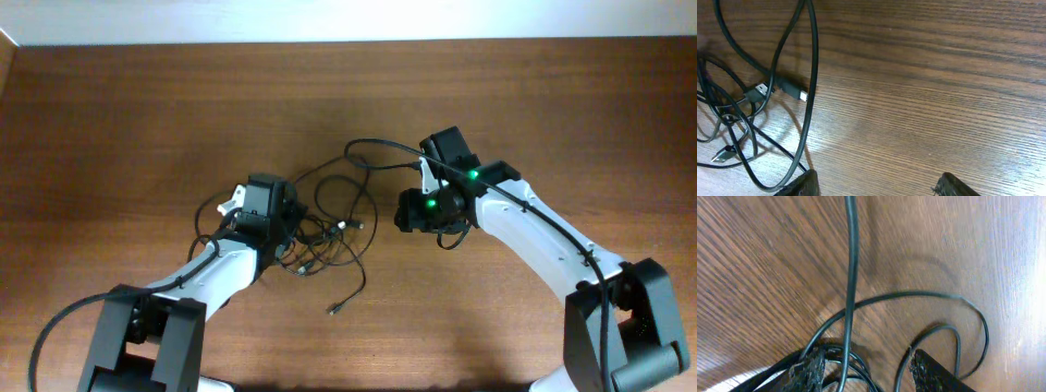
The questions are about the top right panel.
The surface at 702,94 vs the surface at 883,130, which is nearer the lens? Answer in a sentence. Between the surface at 702,94 and the surface at 883,130, the one that comes first in depth is the surface at 883,130.
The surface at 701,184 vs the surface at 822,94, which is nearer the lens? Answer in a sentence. Between the surface at 701,184 and the surface at 822,94, the one that comes first in depth is the surface at 822,94.
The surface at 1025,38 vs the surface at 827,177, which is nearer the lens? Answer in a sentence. Between the surface at 1025,38 and the surface at 827,177, the one that comes first in depth is the surface at 1025,38.
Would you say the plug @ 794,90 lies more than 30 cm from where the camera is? no
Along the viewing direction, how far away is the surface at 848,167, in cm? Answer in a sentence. Looking through the camera, the surface at 848,167 is about 18.5 cm away.
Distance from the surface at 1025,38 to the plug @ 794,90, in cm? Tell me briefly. Straight-line distance, the plug @ 794,90 to the surface at 1025,38: 16.5 cm.
